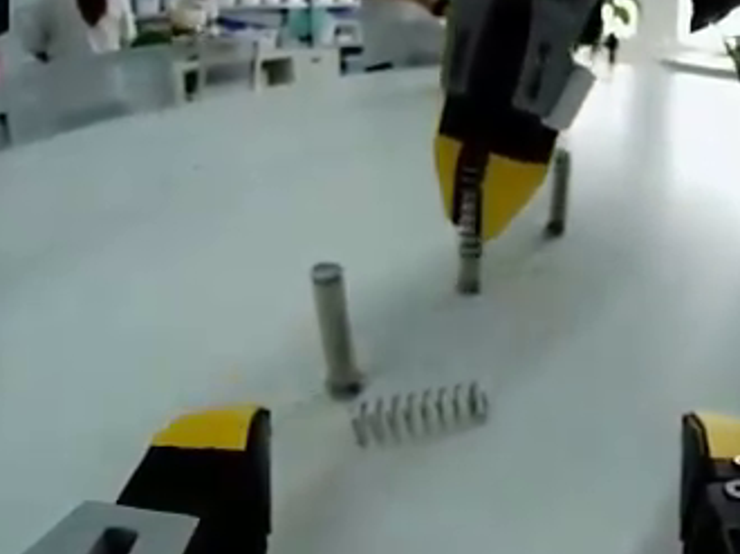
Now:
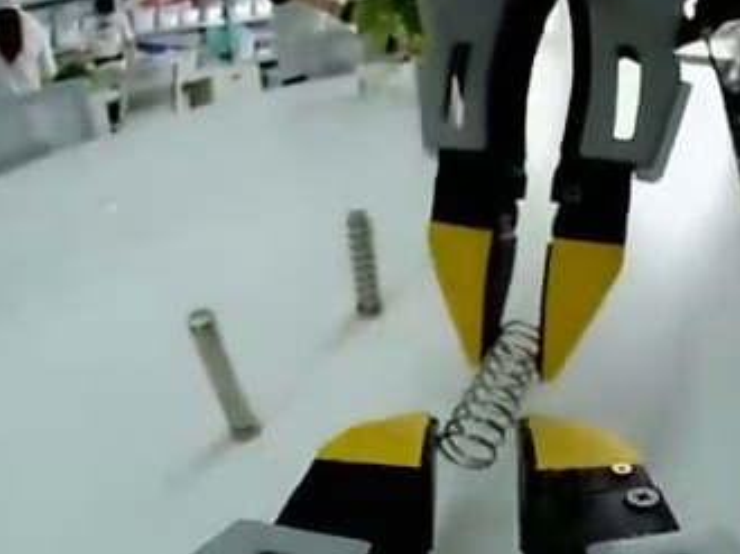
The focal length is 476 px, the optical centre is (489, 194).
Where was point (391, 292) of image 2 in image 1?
[488, 276]
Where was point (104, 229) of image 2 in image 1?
[189, 188]
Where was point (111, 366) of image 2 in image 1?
[197, 317]
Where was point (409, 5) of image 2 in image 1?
hidden
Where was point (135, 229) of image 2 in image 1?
[223, 191]
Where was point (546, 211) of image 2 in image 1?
[637, 212]
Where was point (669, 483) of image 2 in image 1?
out of view
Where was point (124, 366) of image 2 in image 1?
[212, 318]
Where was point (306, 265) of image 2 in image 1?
[404, 240]
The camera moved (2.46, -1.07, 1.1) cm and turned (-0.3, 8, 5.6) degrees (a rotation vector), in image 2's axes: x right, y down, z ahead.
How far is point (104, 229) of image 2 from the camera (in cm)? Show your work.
Same point in image 1: (189, 188)
Lens distortion: too large to triangulate
Depth ~ 35.1 cm
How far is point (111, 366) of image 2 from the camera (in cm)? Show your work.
Same point in image 1: (197, 317)
Lens distortion: too large to triangulate
Depth ~ 18.3 cm
